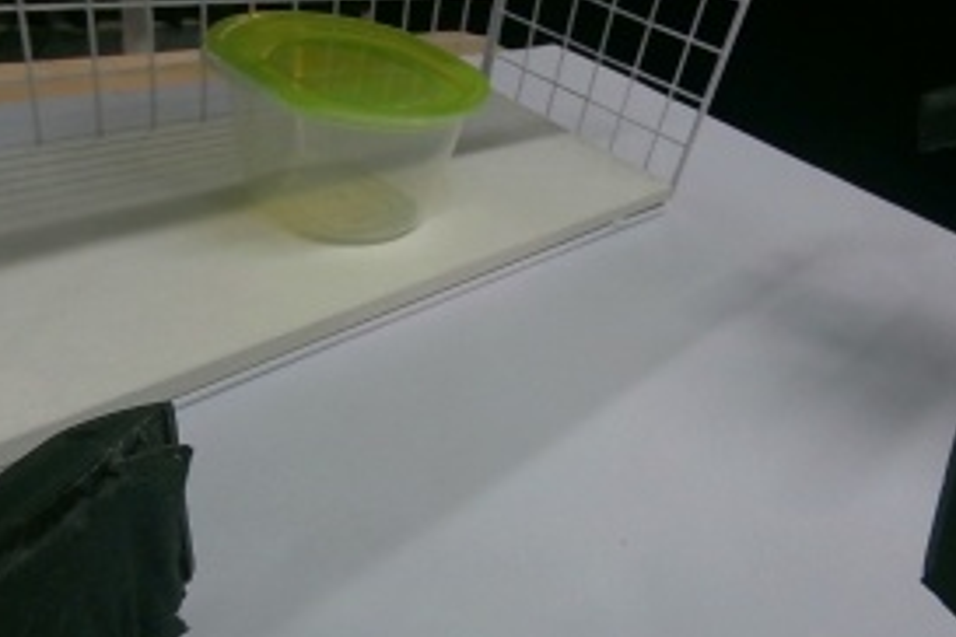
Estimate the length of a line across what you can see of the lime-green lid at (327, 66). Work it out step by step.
Physical span ≈ 10.7 cm
Edge pixels: (206, 51), (488, 86)
Apparent span = sqrt((488 - 206)^2 + (86 - 51)^2) = 284 px
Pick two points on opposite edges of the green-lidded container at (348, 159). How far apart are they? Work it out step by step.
Physical span ≈ 8.3 cm
Edge pixels: (233, 82), (443, 170)
Apparent span = sqrt((443 - 233)^2 + (170 - 82)^2) = 228 px
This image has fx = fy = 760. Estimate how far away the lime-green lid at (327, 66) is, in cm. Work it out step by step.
Distance = focal length * physical span / apparent span = 760 * 10.7 / 284 = 28.6 cm
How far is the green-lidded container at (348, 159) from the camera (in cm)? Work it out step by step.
Distance = focal length * physical span / apparent span = 760 * 8.3 / 228 = 27.7 cm
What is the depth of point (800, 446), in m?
0.303
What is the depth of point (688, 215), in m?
0.451
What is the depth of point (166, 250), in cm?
28.0
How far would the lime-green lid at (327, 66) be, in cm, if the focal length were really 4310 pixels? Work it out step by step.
Distance = focal length * physical span / apparent span = 4310 * 10.7 / 284 = 162.4 cm
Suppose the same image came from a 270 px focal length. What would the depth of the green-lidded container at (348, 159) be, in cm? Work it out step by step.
Distance = focal length * physical span / apparent span = 270 * 8.3 / 228 = 9.8 cm
